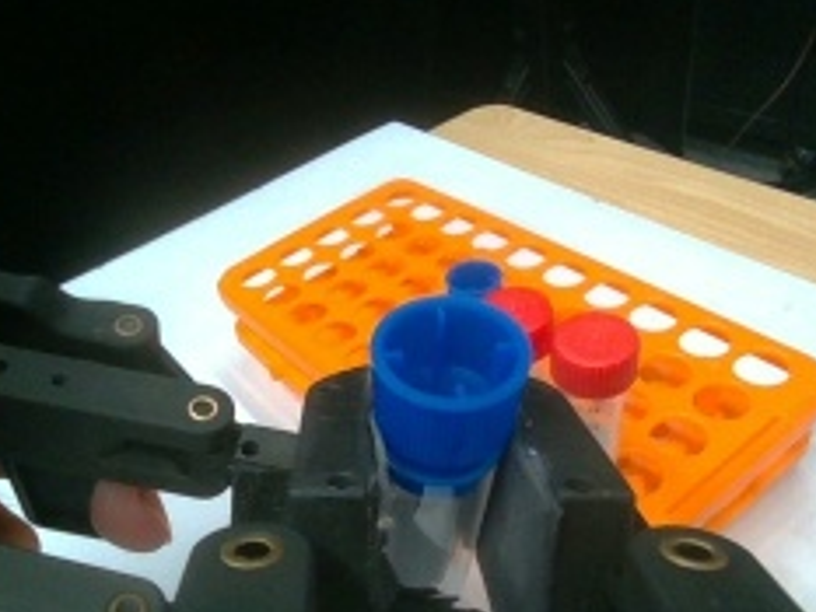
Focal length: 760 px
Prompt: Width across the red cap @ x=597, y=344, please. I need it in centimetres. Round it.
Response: 2 centimetres

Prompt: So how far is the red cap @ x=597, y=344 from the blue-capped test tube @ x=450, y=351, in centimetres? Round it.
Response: 12 centimetres

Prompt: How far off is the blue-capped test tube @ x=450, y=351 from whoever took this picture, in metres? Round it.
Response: 0.08 metres

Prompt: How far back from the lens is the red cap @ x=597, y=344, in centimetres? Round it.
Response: 18 centimetres

